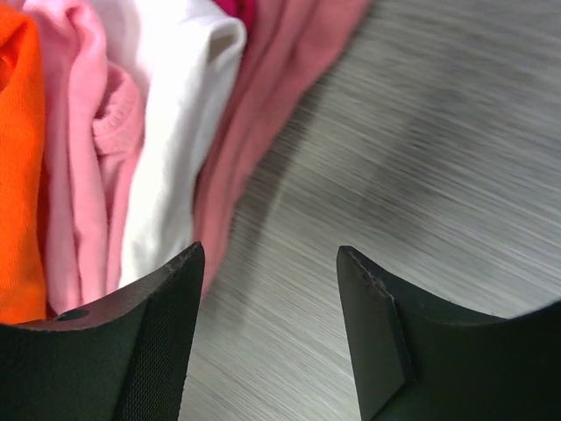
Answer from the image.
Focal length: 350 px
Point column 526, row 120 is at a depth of 12 centimetres.
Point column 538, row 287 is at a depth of 14 centimetres.
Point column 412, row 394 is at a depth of 7 centimetres.
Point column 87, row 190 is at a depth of 16 centimetres.
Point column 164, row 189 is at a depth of 14 centimetres.
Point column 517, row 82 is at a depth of 12 centimetres.
